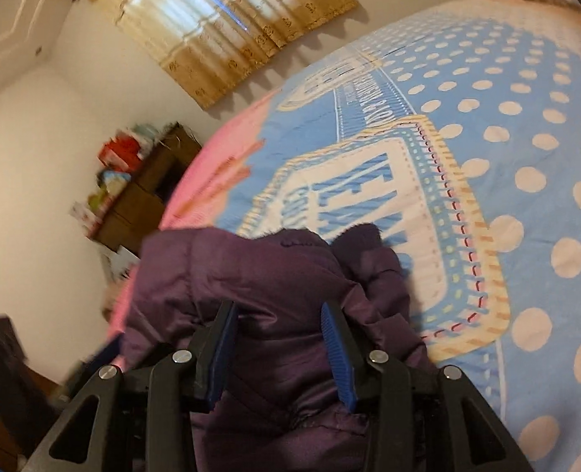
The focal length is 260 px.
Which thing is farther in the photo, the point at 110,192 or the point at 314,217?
the point at 110,192

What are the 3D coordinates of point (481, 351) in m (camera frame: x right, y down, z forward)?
(0.130, 0.076, 0.123)

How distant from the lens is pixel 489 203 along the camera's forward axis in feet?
0.564

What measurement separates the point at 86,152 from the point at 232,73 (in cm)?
149.5

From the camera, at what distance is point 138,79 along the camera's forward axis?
5.485ft

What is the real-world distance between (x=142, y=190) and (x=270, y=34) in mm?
1434

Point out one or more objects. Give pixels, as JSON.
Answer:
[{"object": "jacket", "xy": [275, 271]}]

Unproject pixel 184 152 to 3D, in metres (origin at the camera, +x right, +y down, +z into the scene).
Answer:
(-0.913, -0.726, 2.001)

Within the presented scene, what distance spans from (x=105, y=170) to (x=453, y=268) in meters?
2.375

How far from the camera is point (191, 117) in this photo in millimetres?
2005

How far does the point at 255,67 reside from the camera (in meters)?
1.591

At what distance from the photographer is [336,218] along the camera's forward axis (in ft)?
0.942

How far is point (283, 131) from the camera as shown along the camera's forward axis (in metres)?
0.574

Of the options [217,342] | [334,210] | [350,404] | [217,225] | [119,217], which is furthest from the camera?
[119,217]

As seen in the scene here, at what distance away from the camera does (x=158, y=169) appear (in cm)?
176.1

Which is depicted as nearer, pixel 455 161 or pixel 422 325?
pixel 422 325

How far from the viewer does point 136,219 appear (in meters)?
1.495

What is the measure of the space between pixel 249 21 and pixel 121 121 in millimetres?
1643
